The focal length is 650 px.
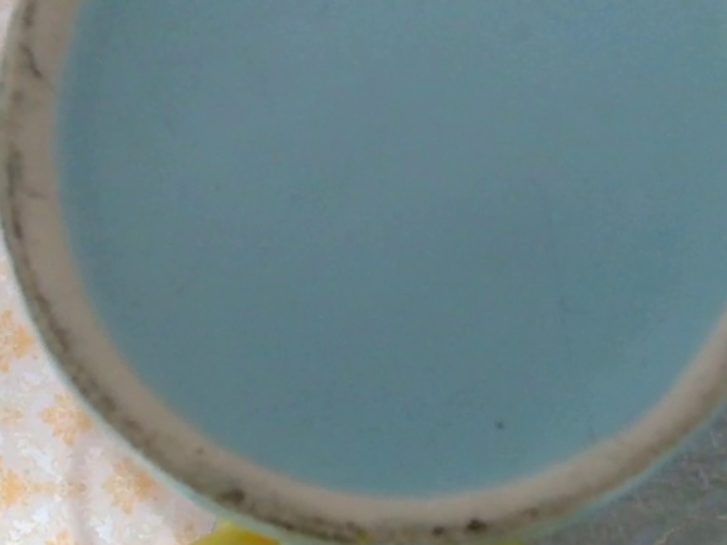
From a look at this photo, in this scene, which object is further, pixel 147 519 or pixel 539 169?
pixel 147 519

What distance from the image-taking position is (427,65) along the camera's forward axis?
0.180ft

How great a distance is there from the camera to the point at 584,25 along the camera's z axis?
0.180 feet

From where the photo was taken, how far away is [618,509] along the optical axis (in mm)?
544

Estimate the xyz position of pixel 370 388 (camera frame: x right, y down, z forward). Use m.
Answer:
(0.001, 0.009, 0.051)

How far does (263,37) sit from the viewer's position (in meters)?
0.05

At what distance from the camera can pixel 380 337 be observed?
0.05 meters

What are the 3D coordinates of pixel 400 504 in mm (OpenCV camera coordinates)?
(3, 18, 49)

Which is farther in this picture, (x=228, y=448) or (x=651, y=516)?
(x=651, y=516)

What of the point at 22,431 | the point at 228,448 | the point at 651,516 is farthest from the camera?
the point at 22,431

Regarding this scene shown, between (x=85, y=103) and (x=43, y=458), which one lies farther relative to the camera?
(x=43, y=458)

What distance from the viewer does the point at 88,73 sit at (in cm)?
5.3

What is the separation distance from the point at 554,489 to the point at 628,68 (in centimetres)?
3.5

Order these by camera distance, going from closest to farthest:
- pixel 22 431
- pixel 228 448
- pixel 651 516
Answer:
pixel 228 448
pixel 651 516
pixel 22 431

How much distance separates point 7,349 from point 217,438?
669 millimetres

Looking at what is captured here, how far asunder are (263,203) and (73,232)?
1.5 centimetres

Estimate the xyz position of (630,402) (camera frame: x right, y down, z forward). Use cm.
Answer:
(2.1, 1.0, 5.1)

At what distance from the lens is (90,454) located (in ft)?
2.08

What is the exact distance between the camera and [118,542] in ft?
2.07

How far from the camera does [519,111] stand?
55mm

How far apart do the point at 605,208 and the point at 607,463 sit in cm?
2.1
